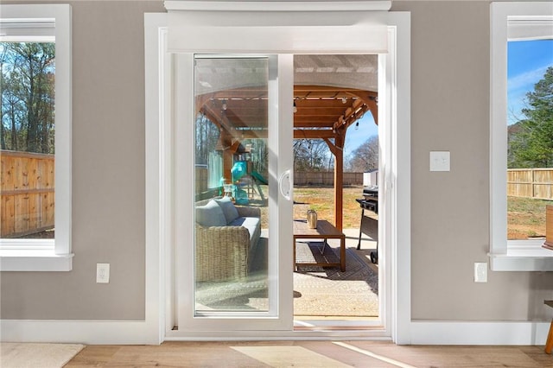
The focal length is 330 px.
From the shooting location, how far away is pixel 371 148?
4.68 metres

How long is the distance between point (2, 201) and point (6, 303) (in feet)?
2.29

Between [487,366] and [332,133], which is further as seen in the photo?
[332,133]

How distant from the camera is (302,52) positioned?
2158 millimetres

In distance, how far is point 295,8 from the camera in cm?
213

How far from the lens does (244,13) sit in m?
2.15

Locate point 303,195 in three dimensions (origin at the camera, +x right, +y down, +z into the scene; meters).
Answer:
(0.48, 0.21, 5.84)

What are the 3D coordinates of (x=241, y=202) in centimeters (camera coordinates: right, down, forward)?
(-24, 13, 230)

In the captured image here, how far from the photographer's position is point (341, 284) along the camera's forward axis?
3.35 m

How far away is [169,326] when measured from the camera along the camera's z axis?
2.26m

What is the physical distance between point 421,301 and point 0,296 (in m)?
2.79

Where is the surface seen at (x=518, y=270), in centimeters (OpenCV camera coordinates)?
(156, 56, 213)

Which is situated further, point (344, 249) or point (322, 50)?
point (344, 249)

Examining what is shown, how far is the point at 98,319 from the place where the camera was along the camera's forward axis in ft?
7.19

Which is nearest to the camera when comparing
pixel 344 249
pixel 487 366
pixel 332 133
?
pixel 487 366

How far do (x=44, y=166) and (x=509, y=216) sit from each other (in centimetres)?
326

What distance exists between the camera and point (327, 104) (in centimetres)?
469

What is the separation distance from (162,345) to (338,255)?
2.64 metres

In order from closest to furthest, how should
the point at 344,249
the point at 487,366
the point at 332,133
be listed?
the point at 487,366 → the point at 344,249 → the point at 332,133

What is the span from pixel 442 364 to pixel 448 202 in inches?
38.2

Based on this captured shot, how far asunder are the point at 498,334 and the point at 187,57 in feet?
9.02

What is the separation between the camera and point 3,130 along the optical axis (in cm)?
233
